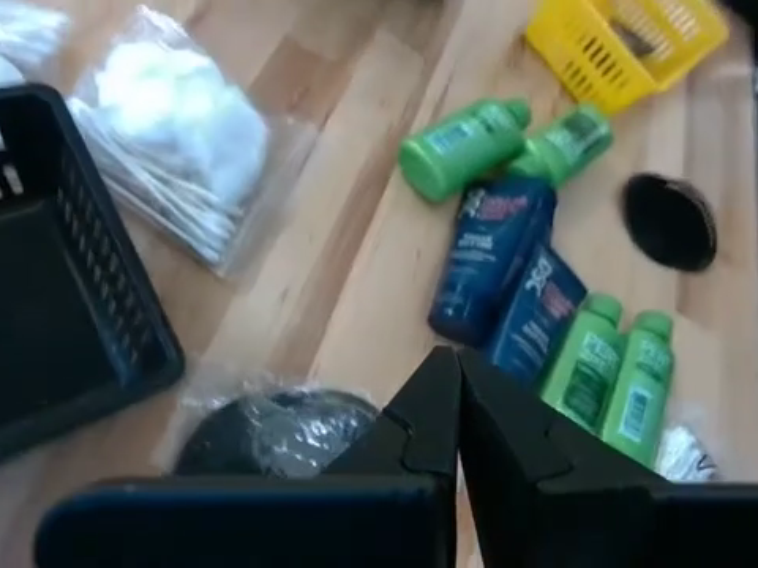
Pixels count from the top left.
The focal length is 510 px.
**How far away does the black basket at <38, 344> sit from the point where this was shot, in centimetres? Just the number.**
18.8

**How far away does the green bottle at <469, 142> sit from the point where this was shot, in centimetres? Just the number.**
28.4

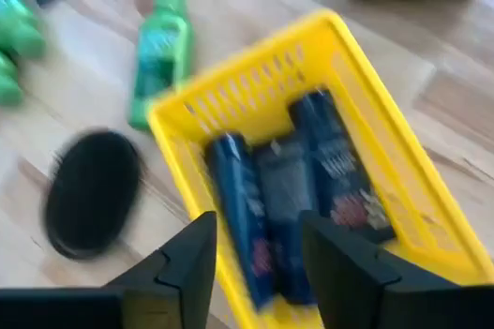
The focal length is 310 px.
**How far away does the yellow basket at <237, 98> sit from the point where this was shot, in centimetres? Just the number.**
18.2

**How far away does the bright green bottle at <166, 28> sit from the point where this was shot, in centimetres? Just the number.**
20.6

